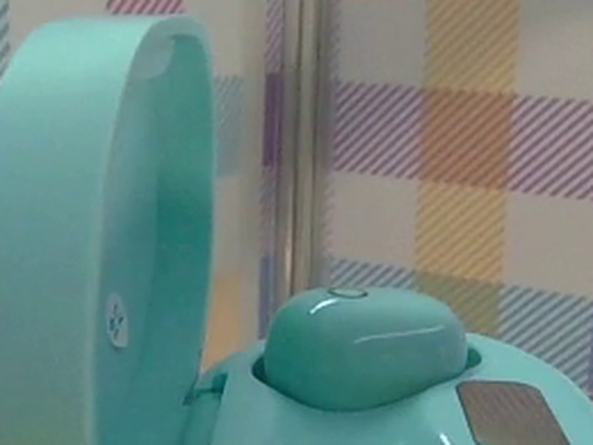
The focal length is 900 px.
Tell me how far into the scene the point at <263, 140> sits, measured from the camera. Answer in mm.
858 millimetres
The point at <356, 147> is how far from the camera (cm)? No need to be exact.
87 centimetres
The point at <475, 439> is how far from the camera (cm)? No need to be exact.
8 centimetres
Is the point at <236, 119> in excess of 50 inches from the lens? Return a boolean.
false
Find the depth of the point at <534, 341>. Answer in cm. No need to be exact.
82 centimetres
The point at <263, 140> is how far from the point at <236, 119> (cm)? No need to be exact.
5 centimetres
